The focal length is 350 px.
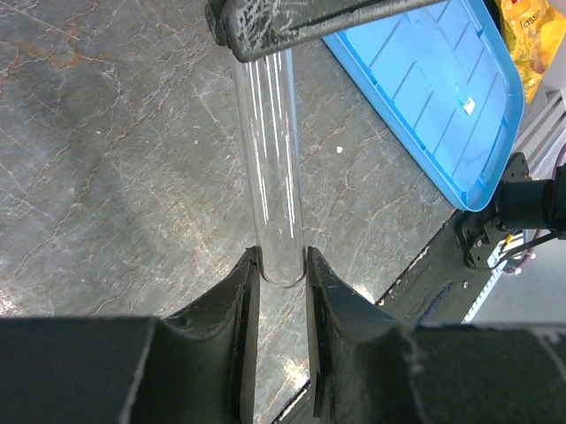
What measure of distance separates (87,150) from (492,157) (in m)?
0.465

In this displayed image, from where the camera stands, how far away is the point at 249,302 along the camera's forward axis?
108 millimetres

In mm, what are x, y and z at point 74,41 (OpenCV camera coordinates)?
(-131, -106, 210)

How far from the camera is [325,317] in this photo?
3.42 inches

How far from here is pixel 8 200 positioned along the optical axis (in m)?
0.191

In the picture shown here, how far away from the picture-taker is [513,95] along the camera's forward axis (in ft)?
1.611

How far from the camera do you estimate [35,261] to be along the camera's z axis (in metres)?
0.197

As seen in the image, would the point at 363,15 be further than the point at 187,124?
No

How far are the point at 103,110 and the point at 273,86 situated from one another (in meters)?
0.160

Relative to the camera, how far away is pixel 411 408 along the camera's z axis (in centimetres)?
3.8

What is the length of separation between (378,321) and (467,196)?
40.6cm

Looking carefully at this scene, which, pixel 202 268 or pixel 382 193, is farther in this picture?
pixel 382 193

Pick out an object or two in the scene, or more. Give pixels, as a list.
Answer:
- glass [272,159]

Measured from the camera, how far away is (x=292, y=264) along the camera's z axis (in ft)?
0.437

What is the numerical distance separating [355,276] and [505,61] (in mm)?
386

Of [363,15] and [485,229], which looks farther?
[485,229]

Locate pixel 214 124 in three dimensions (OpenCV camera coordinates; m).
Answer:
(-0.055, -0.066, 0.258)

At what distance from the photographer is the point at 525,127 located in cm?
53.5
